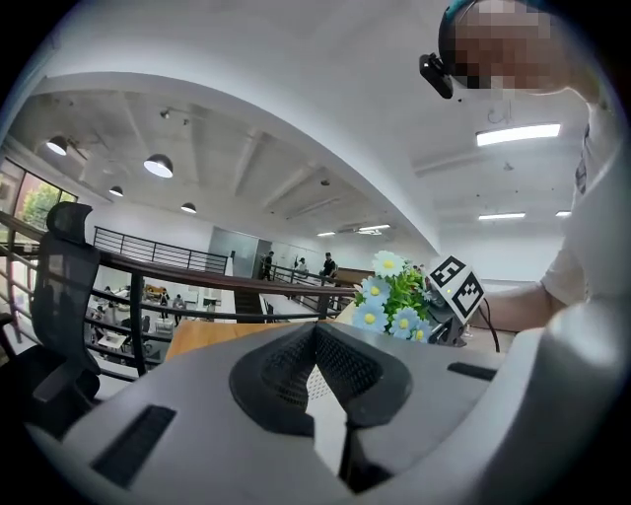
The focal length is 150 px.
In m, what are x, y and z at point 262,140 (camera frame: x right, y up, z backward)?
(-1.206, 2.609, -2.958)

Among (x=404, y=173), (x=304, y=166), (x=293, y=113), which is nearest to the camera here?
(x=293, y=113)

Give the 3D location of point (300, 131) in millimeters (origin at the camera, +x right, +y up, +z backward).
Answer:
(-110, 969, -1021)

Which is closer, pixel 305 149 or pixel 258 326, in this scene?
pixel 258 326

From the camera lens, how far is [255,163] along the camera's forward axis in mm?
3812

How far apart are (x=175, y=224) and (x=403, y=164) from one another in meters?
7.814

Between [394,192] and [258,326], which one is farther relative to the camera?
[394,192]

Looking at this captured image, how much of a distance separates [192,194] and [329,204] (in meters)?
5.656

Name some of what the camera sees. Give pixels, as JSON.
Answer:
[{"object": "flowers", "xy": [394, 302]}]

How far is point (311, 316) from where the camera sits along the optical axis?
110.6 centimetres

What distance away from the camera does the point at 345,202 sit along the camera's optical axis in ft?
16.176

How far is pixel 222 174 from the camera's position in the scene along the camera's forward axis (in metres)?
4.417

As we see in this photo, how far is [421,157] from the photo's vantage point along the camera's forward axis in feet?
7.805

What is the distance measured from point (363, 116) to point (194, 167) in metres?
5.270

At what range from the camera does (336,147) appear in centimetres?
126.1

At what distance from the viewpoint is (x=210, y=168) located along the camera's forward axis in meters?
4.013

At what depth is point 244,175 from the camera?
442.6 centimetres

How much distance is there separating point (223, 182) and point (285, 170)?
9.369 feet
